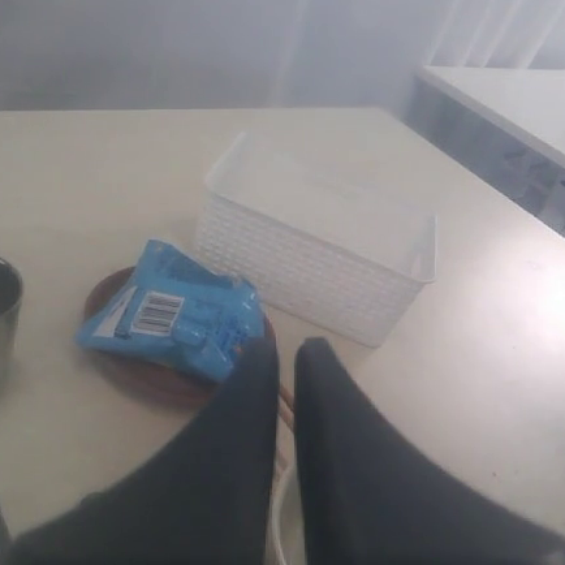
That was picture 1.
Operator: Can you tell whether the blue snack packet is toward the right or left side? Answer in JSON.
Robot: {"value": "left"}
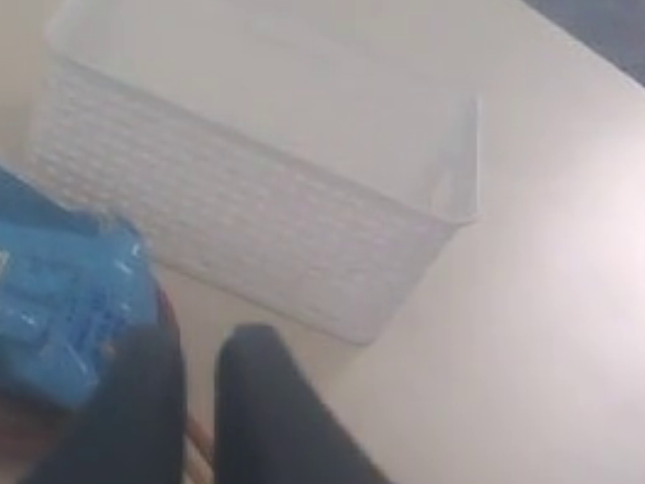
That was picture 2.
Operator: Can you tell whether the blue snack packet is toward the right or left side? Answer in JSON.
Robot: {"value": "left"}
